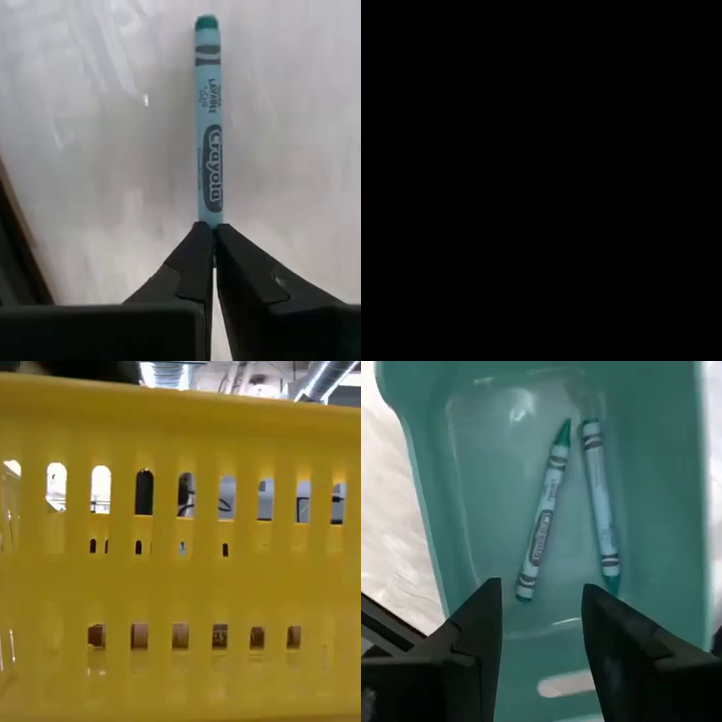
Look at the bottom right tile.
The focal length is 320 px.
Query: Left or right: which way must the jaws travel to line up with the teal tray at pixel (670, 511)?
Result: It's right for the teal tray at pixel (670, 511).
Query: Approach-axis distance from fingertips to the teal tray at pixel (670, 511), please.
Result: Estimated 1.3 inches.
